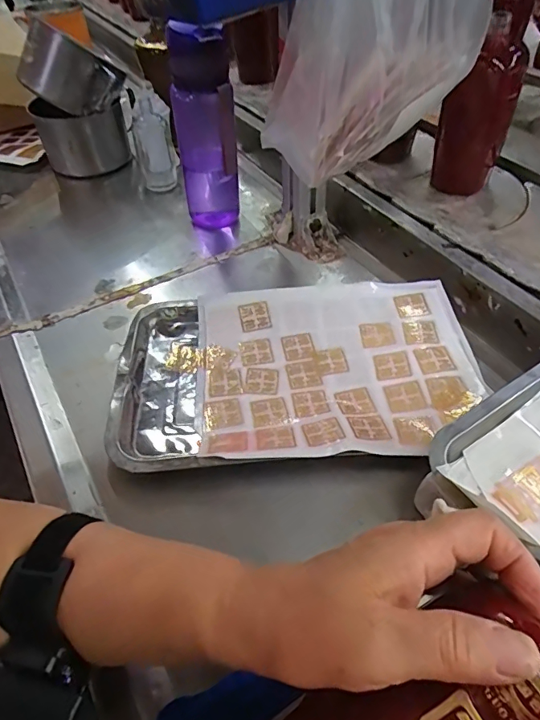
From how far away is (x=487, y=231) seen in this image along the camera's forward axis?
0.554 m

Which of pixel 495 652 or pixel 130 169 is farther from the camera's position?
pixel 130 169

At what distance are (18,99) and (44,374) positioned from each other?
54.2 centimetres

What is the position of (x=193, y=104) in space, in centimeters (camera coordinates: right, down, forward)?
(-8.9, -29.7, 52.6)

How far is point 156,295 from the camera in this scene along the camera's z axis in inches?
21.37

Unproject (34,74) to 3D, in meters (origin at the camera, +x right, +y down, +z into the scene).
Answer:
(-0.331, -0.403, 0.639)

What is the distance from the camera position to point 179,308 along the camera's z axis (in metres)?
0.499

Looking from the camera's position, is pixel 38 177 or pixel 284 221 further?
pixel 38 177

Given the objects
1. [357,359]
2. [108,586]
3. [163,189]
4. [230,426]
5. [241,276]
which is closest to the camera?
[108,586]

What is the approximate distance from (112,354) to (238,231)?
26.0 centimetres

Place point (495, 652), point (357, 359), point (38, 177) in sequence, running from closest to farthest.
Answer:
point (495, 652)
point (357, 359)
point (38, 177)

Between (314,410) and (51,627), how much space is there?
0.856ft

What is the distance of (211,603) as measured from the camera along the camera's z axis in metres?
0.205

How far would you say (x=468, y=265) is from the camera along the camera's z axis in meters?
0.494

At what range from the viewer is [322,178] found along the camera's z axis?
41.7cm

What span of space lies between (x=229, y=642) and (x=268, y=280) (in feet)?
1.366

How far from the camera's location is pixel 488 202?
591mm

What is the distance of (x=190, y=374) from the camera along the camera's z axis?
45.9 centimetres

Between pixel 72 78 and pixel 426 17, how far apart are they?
0.534m

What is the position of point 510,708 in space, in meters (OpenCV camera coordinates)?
(0.087, 0.126, 0.164)

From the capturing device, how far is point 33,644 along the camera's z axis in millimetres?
237

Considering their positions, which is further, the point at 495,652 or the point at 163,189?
the point at 163,189

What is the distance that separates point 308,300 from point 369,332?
0.252 ft
